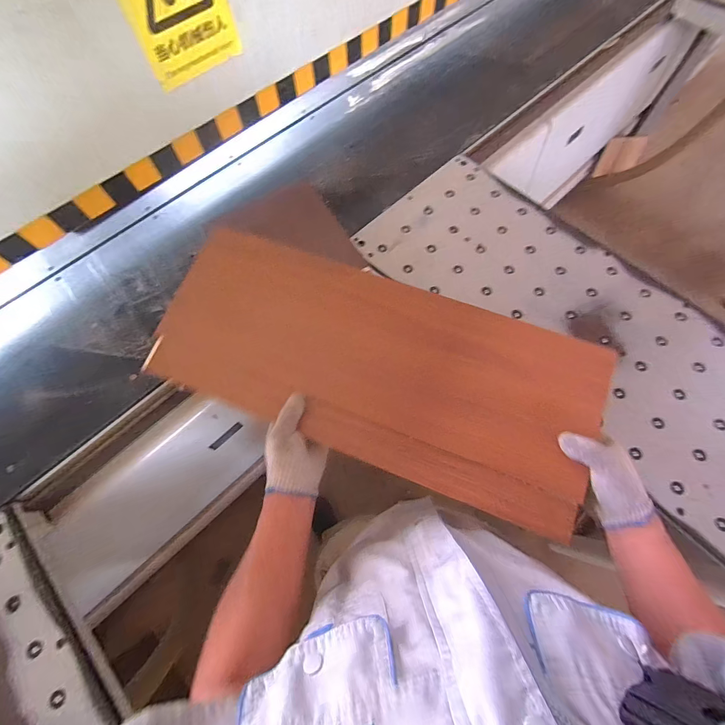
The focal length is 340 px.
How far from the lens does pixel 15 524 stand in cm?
55.6

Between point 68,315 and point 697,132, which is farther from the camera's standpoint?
point 697,132

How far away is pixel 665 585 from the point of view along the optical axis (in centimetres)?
39.6

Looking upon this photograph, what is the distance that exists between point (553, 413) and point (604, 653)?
0.27m

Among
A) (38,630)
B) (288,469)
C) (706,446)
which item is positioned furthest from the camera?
(706,446)

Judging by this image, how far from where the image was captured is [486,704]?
7.13 inches

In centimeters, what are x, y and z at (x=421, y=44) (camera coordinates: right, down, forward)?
(17.8, -96.5, 102.9)

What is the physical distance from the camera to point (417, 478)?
456 mm

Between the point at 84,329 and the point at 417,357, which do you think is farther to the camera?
the point at 84,329

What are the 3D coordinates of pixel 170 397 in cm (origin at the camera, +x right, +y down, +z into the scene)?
(-37.7, 6.8, 66.5)

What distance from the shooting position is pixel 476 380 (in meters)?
0.47

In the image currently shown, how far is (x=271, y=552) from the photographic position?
0.42m

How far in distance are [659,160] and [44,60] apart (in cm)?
236.6

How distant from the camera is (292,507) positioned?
44.6 centimetres

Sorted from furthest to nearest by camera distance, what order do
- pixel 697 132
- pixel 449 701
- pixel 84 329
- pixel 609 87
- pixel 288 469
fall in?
1. pixel 697 132
2. pixel 609 87
3. pixel 84 329
4. pixel 288 469
5. pixel 449 701

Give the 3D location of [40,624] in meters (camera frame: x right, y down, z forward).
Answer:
(-0.470, 0.383, 0.496)

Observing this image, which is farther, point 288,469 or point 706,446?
point 706,446

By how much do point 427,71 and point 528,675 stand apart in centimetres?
126.8

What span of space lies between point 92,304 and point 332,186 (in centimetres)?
58.7

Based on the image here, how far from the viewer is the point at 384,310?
20.48 inches

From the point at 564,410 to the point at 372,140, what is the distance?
78.4 centimetres

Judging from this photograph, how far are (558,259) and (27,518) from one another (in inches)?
43.78

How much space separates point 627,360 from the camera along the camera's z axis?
65.1cm
